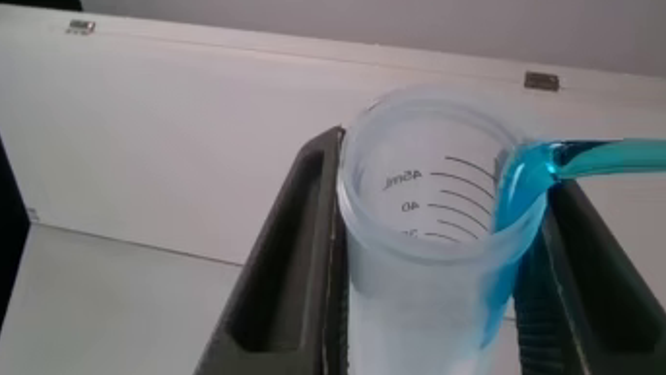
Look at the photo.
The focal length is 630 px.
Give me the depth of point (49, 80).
The distance between the camera and point (49, 80) comes out to 102.6 cm.
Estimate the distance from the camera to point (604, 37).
The scene depth at point (604, 37) is 96.3 cm.
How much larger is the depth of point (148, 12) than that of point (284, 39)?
The range offset of point (148, 12) beyond point (284, 39) is 30.6 cm.
